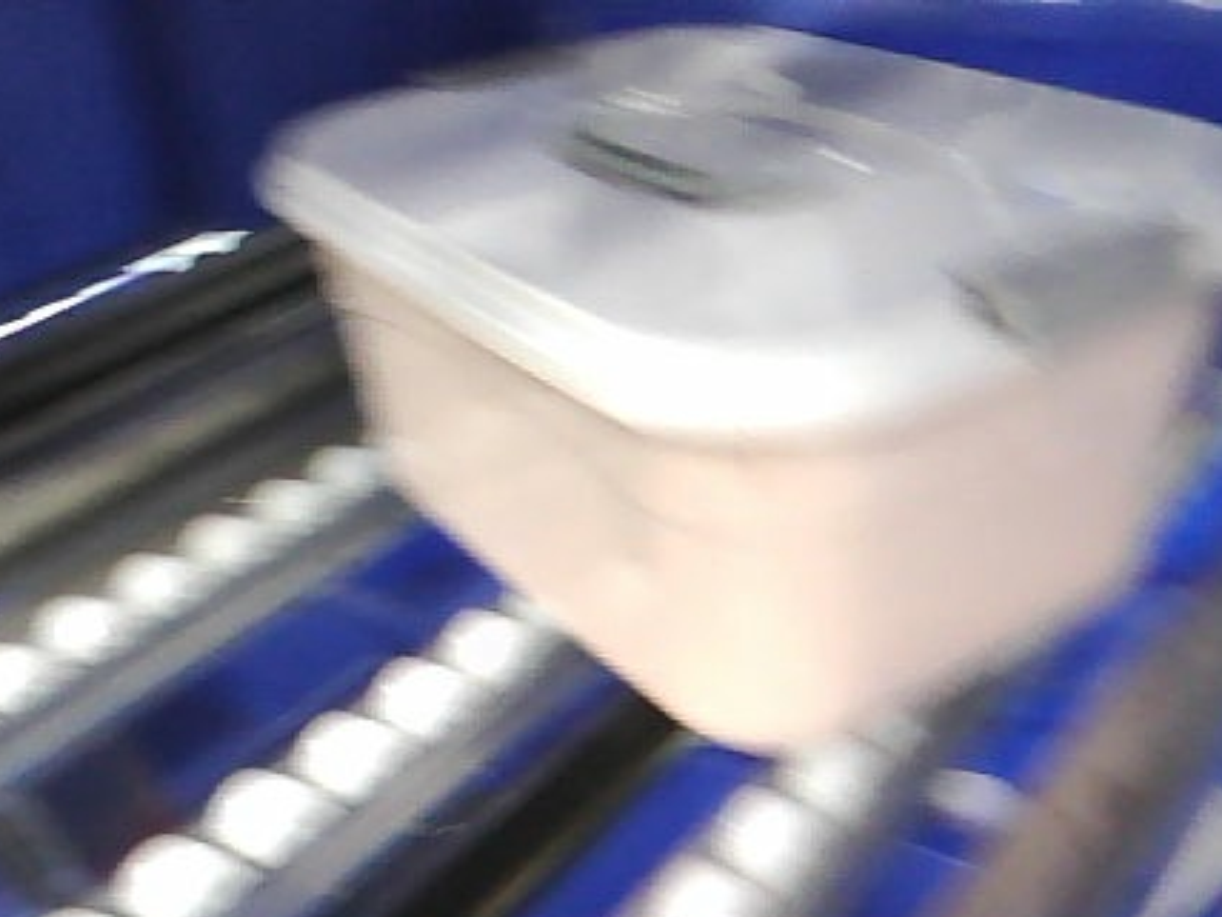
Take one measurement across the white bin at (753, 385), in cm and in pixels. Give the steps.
Actual span ~ 28.5 cm
Edge pixels: (331, 293), (1163, 475)
Span in pixels = sqrt((1163 - 331)**2 + (475 - 293)**2) = 852 px
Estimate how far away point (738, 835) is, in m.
0.424
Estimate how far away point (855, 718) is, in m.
0.420
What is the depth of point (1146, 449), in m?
0.431
